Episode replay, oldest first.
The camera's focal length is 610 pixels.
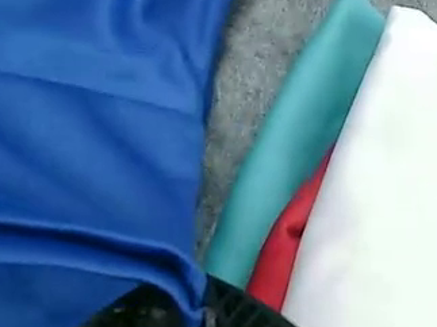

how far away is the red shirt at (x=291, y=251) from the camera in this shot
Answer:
Roughly 18.8 centimeters.
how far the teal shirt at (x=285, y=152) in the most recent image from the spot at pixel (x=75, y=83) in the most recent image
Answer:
7.6 centimeters or so.
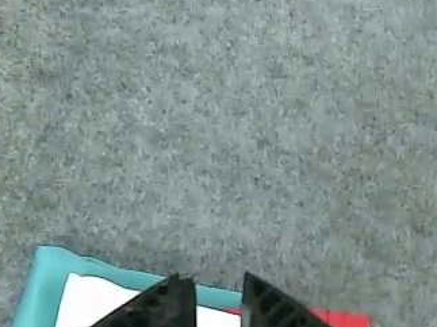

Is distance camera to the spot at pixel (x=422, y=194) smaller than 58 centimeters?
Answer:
yes
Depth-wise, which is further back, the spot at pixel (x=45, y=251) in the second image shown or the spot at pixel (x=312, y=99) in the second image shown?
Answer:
The spot at pixel (x=312, y=99) in the second image shown sits farther back.
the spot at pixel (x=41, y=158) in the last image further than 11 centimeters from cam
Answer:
yes
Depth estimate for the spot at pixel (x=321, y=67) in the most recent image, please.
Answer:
The depth is 31.0 centimeters.
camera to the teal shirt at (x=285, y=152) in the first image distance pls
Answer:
Maybe 21.8 centimeters.
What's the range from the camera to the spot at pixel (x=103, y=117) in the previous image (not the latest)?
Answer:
It's roughly 19.2 centimeters from the lens.
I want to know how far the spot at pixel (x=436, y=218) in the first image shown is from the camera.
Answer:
About 19.4 centimeters.
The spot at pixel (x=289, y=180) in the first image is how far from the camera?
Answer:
Approximately 21.4 centimeters.
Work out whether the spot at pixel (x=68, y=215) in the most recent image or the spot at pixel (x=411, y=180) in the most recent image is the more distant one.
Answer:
the spot at pixel (x=411, y=180) in the most recent image
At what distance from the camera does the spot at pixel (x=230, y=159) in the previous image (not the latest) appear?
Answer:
22.6 centimeters, roughly.
